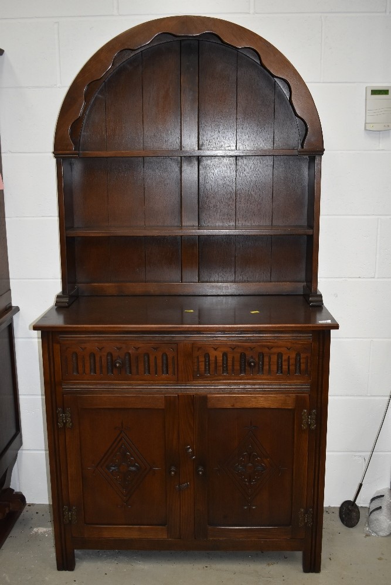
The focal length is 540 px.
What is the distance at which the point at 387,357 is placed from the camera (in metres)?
2.49

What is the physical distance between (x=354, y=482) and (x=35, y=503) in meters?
1.54

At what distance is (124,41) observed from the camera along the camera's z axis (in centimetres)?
212

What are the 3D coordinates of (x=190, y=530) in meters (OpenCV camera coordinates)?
(-0.02, 0.94, 2.15)

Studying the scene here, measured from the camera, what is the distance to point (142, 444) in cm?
209

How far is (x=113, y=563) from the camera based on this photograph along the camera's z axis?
2.25m

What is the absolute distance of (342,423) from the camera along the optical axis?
100 inches

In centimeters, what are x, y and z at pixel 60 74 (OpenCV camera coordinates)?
(-57, -92, 230)

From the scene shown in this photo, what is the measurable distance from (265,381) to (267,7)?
4.97ft

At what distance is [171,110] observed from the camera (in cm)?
229

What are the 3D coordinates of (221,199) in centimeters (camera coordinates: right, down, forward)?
(11, -40, 236)

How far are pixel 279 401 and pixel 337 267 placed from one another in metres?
0.73

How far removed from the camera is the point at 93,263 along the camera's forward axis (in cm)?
243

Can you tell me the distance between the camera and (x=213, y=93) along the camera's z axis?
7.46 ft

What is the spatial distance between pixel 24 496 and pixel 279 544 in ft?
4.09

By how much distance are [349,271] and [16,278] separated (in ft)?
4.95

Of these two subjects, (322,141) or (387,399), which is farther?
(387,399)

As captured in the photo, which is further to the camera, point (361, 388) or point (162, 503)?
point (361, 388)

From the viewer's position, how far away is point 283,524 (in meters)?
2.15

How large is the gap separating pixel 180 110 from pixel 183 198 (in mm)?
367
